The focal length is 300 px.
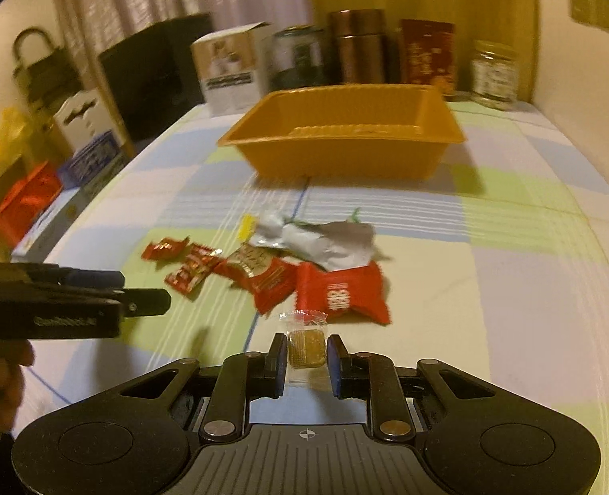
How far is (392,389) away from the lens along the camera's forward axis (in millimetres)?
70

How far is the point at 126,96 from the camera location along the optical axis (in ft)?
2.528

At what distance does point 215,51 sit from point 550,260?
624 millimetres

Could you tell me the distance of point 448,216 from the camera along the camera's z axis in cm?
26.7

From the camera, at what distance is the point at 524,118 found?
1.412ft

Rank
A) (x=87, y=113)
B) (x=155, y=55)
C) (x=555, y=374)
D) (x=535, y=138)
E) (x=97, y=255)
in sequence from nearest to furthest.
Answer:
1. (x=555, y=374)
2. (x=97, y=255)
3. (x=535, y=138)
4. (x=155, y=55)
5. (x=87, y=113)

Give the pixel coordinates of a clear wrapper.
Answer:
(306,346)

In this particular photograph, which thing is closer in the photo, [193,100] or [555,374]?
[555,374]

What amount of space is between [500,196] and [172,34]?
87.5 cm

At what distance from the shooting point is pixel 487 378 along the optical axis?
6.02 inches

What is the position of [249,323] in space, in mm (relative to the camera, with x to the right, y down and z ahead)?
(-41, 57, 218)

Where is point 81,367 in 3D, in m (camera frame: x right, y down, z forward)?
(-0.205, 0.104, 0.201)

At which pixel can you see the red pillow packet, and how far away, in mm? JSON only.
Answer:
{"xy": [342, 294], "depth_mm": 194}

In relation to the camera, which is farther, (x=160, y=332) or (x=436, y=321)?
(x=160, y=332)

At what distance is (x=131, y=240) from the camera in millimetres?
321

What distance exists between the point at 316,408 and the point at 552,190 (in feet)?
1.194

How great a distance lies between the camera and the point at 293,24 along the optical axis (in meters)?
1.148

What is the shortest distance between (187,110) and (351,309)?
843 mm

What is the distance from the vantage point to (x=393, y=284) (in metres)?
0.221
